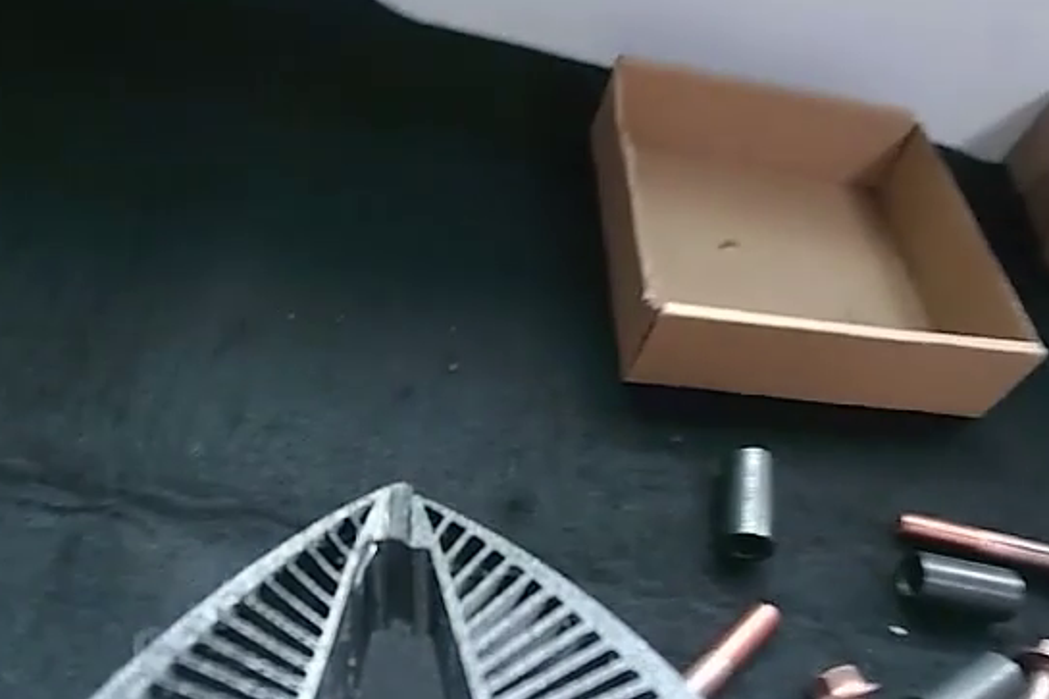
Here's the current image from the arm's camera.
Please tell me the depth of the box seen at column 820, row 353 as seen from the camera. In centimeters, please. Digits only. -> 30
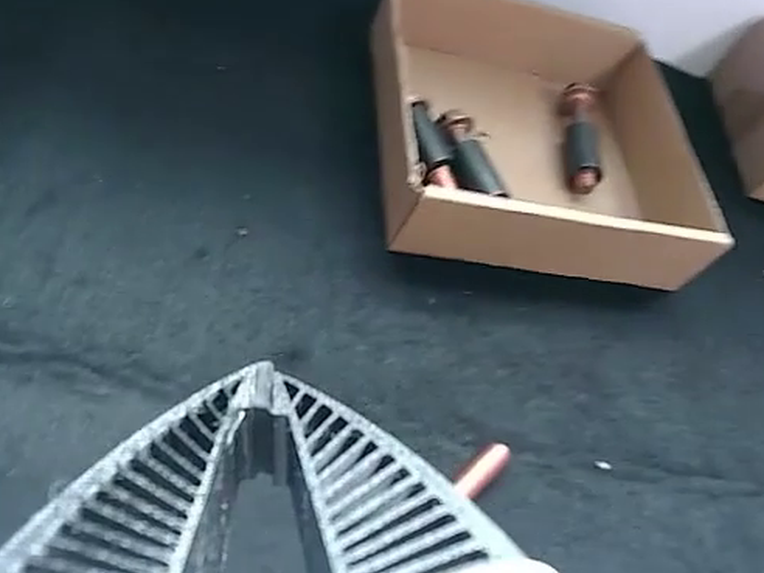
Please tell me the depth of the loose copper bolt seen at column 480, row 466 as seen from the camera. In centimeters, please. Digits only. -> 24
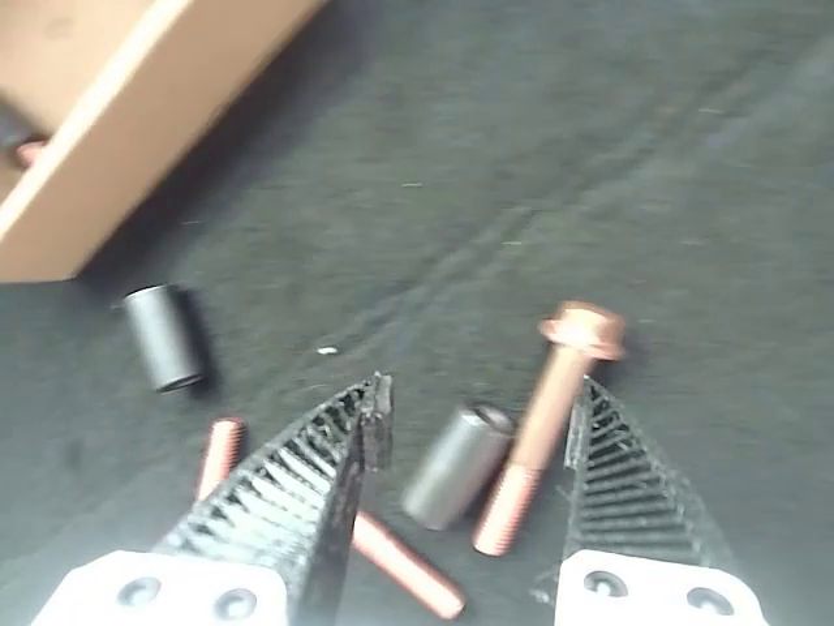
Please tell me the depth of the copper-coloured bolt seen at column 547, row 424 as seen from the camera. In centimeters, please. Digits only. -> 16
